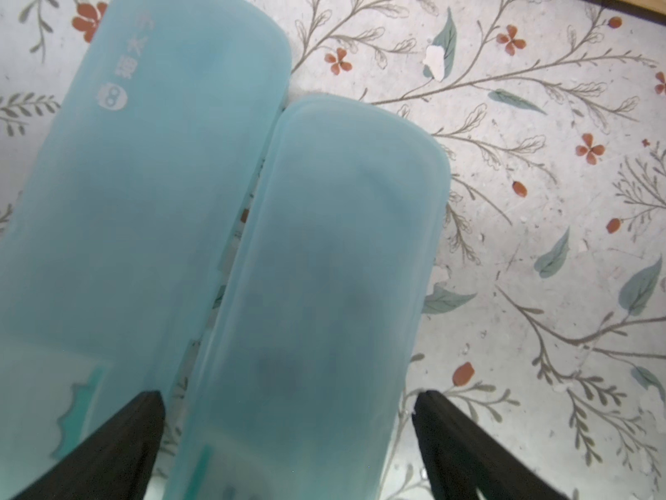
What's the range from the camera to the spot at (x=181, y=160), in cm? about 10.6 centimetres
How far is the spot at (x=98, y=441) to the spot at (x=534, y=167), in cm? about 19.2 centimetres
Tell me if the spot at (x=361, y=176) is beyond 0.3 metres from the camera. no
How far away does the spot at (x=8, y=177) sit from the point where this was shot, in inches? about 3.8 inches
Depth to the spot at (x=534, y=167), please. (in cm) about 14.7 centimetres
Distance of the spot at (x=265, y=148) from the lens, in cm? about 11.6 centimetres
